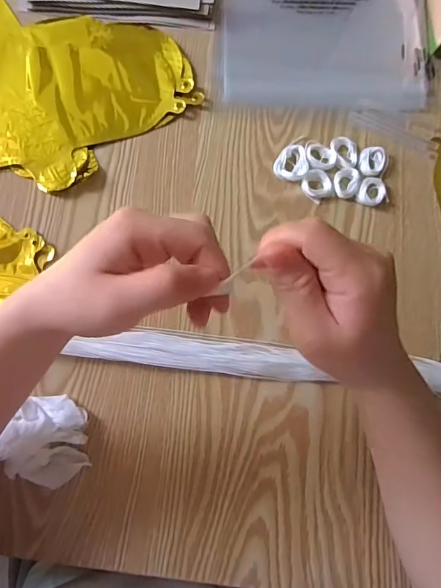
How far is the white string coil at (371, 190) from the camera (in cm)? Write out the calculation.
Endpoints: (355, 196), (387, 196)
Real size ≈ 2.9 cm
Size in pixels = 387 - 355 = 32 px
Focal length ≈ 440 px
Depth = focal length · real size / size in pixels = 440 · 2.9 / 32 = 39.9 cm
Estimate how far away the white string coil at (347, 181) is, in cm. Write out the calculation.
Endpoints: (346, 167), (346, 200)
Real size ≈ 3.1 cm
Size in pixels = 200 - 167 = 33 px
Depth = focal length · real size / size in pixels = 440 · 3.1 / 33 = 41.3 cm
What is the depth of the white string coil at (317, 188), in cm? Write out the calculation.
Endpoints: (308, 170), (323, 199)
Real size ≈ 3.1 cm
Size in pixels = √((323 - 308)² + (199 - 170)²) = 33 px
Depth = focal length · real size / size in pixels = 440 · 3.1 / 33 = 41.3 cm
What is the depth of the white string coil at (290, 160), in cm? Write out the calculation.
Endpoints: (292, 143), (292, 181)
Real size ≈ 3.6 cm
Size in pixels = 181 - 143 = 38 px
Depth = focal length · real size / size in pixels = 440 · 3.6 / 38 = 41.7 cm
